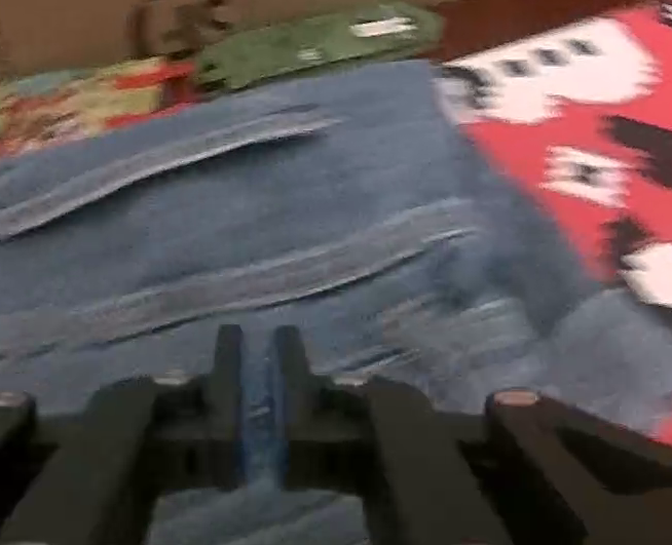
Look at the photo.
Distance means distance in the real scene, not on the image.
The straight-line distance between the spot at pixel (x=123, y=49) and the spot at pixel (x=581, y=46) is 920 millimeters.
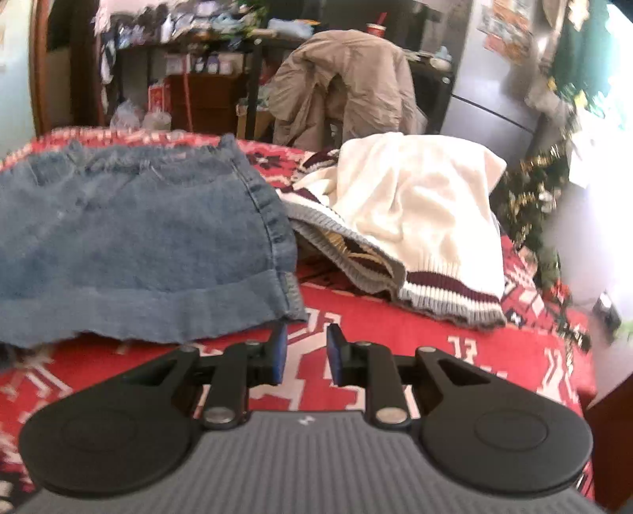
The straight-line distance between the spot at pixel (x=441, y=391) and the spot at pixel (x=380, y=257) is 165 millimeters.
